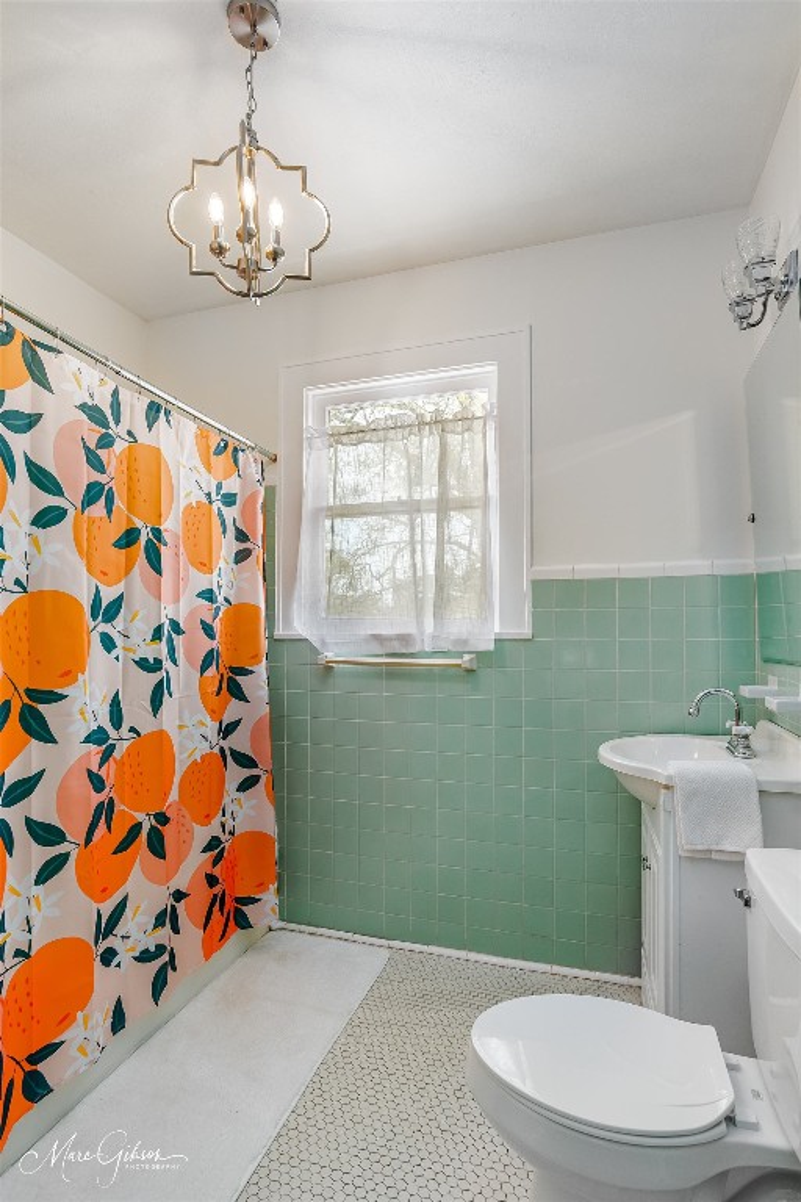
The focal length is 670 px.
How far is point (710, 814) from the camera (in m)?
1.511
